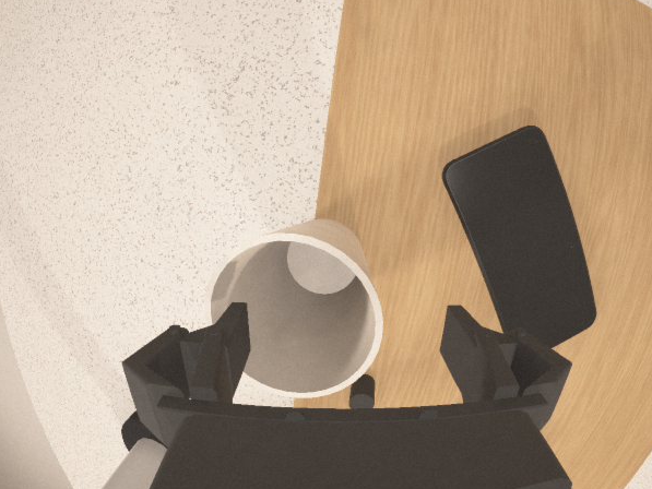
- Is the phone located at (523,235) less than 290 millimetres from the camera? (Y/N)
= Y
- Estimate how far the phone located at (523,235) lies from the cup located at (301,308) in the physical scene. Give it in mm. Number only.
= 150
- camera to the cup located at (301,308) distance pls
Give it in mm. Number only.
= 219
